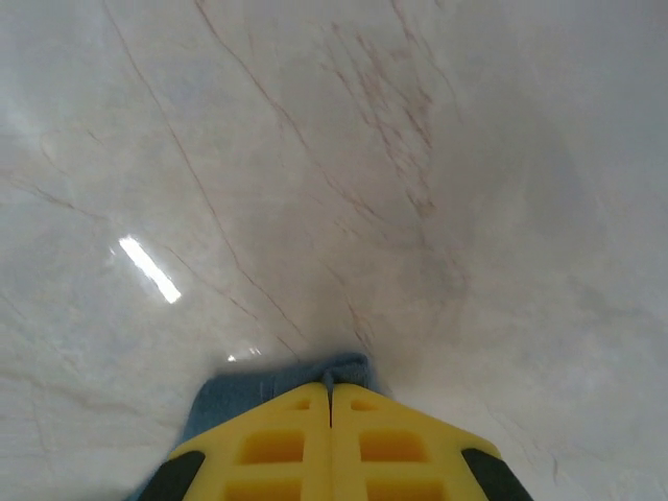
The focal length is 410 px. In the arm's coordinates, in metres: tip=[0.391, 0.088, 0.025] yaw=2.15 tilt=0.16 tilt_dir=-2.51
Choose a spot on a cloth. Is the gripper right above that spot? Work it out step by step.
Cloth: pixel (225, 396)
Spot straight below the gripper: (331, 391)
Error right in the picture ≈ -0.026 m
Error up in the picture ≈ -0.001 m
Picture right, in the arm's axes = (cos(yaw), sin(yaw)) = (cos(2.15), sin(2.15)) = (-0.547, 0.837)
Picture up, in the arm's axes = (-sin(yaw), cos(yaw)) = (-0.837, -0.547)
Move = error right * picture right + error up * picture up = -0.026 * (-0.547, 0.837) + (-0.001) * (-0.837, -0.547) = (0.015, -0.021) m
New position = tip + move = (0.391, 0.088) + (0.015, -0.021) = (0.406, 0.067) m
Length of the move = sqrt(0.015^2 + (-0.021)^2) = 0.026 m
Lined up (within 0.02 m)? 0.026 >= 0.02, so no
